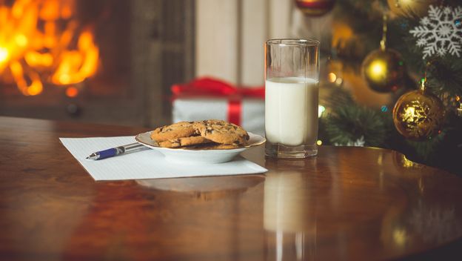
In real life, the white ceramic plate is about 0.15 m long.
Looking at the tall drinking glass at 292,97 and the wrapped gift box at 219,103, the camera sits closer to the tall drinking glass.
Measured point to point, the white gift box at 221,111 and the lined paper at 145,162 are 0.80 m apart.
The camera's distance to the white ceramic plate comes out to 1.20 m.
